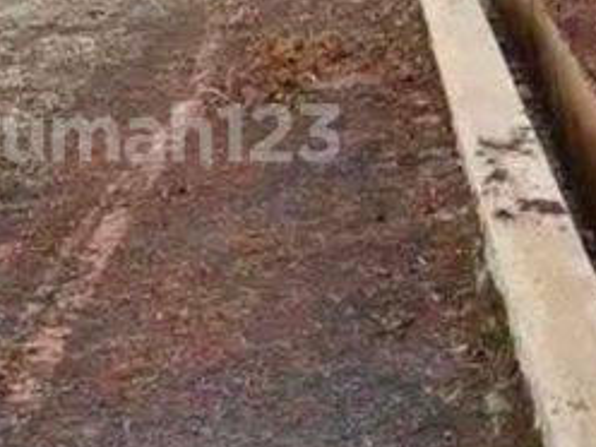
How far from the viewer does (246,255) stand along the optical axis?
12.7ft

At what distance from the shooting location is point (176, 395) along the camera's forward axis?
3.18 meters

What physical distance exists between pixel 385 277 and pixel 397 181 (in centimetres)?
63

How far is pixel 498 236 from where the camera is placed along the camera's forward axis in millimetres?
3465

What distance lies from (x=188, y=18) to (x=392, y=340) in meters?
3.16

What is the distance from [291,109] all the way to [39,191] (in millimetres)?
908

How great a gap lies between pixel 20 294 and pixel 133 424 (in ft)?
2.50

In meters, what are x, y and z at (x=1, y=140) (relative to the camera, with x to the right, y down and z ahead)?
(-0.94, -0.26, 4.90)

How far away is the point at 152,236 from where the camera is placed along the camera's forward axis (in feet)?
13.3

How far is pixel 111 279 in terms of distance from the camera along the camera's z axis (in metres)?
3.78

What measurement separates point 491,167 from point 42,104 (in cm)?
192

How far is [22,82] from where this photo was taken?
553 centimetres

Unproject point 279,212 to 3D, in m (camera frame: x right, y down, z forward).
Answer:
(-0.05, -0.03, 4.14)

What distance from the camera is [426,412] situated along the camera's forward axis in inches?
120

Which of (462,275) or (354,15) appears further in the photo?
(354,15)

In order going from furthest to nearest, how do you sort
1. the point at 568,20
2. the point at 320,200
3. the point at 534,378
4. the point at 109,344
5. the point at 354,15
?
the point at 354,15 → the point at 568,20 → the point at 320,200 → the point at 109,344 → the point at 534,378

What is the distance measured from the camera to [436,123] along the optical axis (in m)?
4.65

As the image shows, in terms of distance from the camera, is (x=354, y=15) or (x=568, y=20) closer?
(x=568, y=20)

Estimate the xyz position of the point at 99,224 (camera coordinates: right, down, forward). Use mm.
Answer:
(-529, 5, 4150)

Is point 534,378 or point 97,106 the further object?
point 97,106

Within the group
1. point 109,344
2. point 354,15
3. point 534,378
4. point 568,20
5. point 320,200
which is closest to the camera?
point 534,378

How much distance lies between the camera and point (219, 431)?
3.03 m

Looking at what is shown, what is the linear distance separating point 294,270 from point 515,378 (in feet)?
2.70
